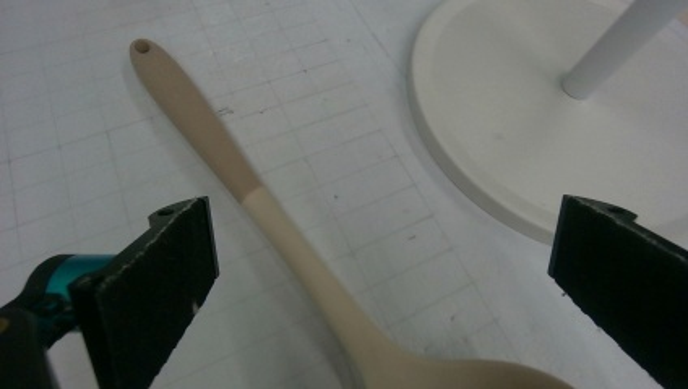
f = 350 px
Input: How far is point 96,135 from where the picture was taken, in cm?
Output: 19.3cm
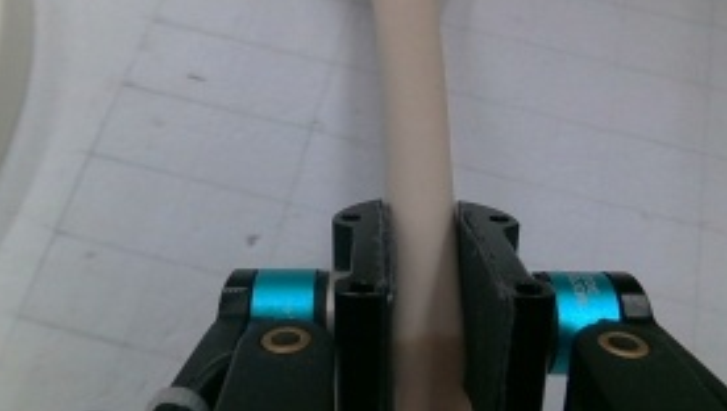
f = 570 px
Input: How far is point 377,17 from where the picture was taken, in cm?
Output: 12.4cm
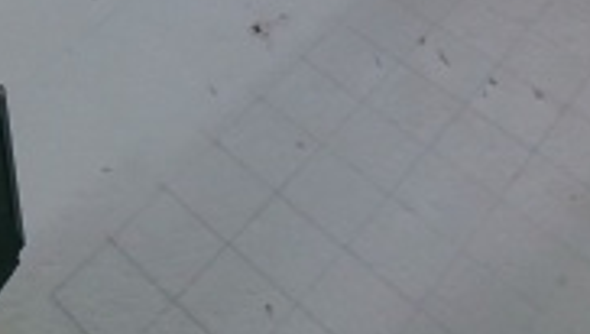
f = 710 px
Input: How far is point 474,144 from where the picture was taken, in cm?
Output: 20.5cm
